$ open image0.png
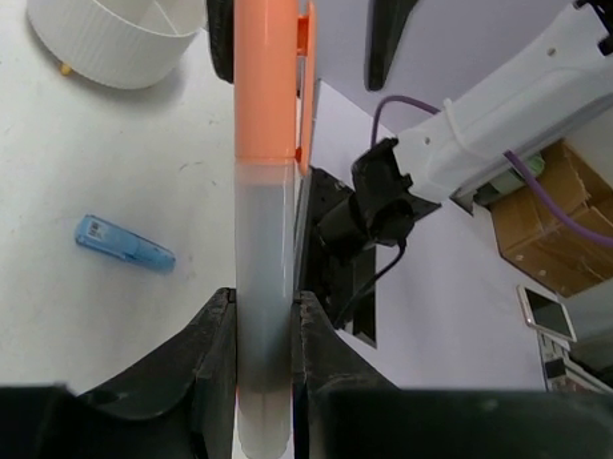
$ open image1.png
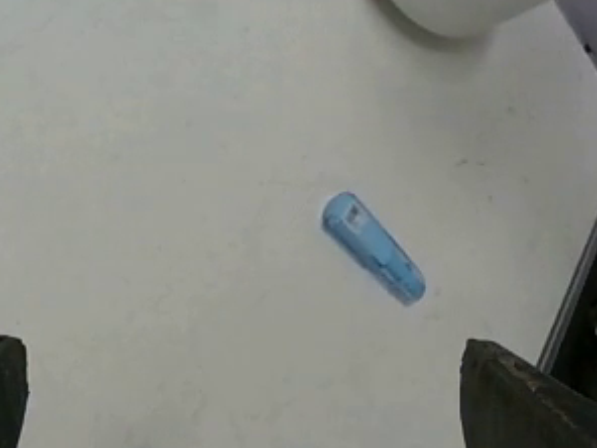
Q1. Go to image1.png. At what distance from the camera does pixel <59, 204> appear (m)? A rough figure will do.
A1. 0.36m.

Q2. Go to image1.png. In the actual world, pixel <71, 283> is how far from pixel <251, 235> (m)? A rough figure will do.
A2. 0.11m.

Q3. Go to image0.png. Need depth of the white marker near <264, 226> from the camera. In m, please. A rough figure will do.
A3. 0.12m.

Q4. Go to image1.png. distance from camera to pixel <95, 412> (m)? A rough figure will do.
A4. 0.35m.

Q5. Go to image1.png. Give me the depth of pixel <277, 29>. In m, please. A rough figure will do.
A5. 0.48m.

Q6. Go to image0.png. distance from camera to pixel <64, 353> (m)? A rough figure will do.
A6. 0.36m.

